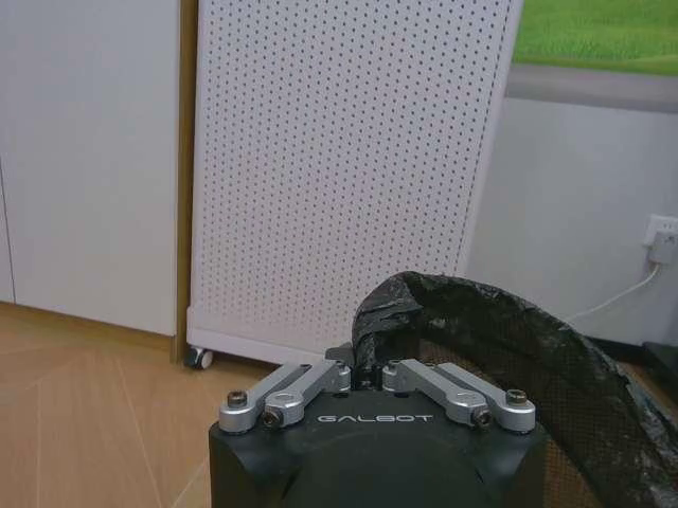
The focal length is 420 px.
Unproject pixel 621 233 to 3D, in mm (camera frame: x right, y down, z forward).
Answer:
(768, -70, 1132)

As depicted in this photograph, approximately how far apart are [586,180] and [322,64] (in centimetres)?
81.2

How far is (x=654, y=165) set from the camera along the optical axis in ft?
3.53

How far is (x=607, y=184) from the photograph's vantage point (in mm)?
1108

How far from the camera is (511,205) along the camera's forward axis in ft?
3.84

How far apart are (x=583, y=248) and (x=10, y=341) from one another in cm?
145.6

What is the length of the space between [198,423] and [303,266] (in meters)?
0.35

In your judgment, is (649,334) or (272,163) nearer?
(272,163)

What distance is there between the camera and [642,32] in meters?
1.01

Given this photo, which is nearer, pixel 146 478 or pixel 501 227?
pixel 146 478

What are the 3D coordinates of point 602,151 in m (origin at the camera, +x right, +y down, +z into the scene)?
(0.689, -0.283, 1.090)

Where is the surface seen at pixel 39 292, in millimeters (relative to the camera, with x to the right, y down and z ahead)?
(-682, 77, 933)

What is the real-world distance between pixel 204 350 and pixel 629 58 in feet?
4.06

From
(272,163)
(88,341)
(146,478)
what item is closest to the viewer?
(146,478)

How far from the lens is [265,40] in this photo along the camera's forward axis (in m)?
0.72

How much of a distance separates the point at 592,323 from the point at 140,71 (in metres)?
1.30

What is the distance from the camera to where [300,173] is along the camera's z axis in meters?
0.77

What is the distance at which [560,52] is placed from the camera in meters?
1.05

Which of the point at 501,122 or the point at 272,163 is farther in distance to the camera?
the point at 501,122

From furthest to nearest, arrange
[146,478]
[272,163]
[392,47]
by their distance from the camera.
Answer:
[272,163]
[392,47]
[146,478]

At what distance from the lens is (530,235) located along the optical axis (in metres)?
1.18

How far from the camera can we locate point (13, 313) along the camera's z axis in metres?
1.02

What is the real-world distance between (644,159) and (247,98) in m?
1.01
